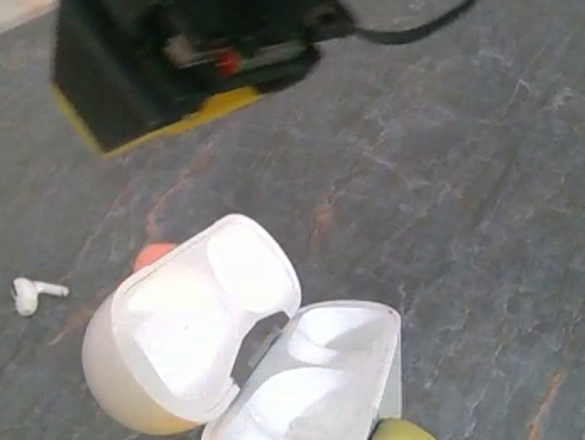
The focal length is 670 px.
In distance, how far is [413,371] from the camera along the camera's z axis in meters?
0.364

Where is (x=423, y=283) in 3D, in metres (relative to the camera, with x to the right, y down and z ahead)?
(0.078, 0.038, 0.399)

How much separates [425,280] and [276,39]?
210 mm

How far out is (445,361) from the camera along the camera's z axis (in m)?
0.367

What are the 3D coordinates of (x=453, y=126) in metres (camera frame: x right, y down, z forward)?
(0.116, -0.067, 0.481)

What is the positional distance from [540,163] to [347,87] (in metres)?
0.152

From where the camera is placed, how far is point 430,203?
43.7cm

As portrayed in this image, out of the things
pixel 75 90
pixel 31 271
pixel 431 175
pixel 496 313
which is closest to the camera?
pixel 75 90

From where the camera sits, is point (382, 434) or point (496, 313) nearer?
point (382, 434)

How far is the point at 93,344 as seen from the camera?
8.2 centimetres

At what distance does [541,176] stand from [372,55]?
16.9 centimetres

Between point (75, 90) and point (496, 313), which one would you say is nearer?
point (75, 90)

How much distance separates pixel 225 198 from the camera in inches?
17.62

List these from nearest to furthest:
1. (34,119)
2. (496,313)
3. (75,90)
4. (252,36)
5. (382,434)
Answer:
1. (382,434)
2. (252,36)
3. (75,90)
4. (496,313)
5. (34,119)

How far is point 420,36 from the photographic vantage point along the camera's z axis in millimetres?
547

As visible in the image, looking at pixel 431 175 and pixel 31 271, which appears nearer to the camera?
pixel 31 271

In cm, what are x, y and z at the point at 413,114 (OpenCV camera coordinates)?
(8.8, -7.7, 49.0)

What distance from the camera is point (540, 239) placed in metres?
0.416

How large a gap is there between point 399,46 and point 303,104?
0.101 m

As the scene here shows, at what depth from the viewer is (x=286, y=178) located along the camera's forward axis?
45.7cm

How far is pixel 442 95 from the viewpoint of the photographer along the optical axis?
502 mm

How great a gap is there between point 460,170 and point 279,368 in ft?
1.234

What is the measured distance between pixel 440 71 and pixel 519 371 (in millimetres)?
252
